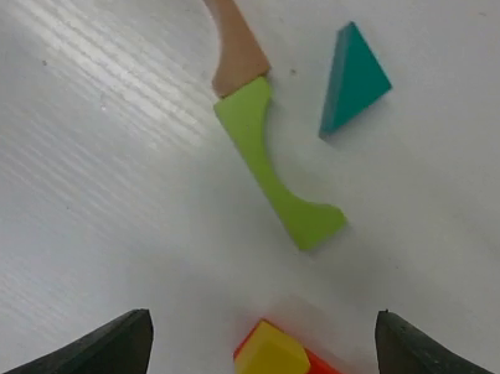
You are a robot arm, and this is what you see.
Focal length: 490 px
Prompt: If the photo were flipped horizontally, which side would the teal peaked block near x=359, y=81 be on, right or left?
Response: Left.

Prompt: To centre the teal peaked block near x=359, y=81 in the shot, which way should the camera pan, left or right?
Response: Right.

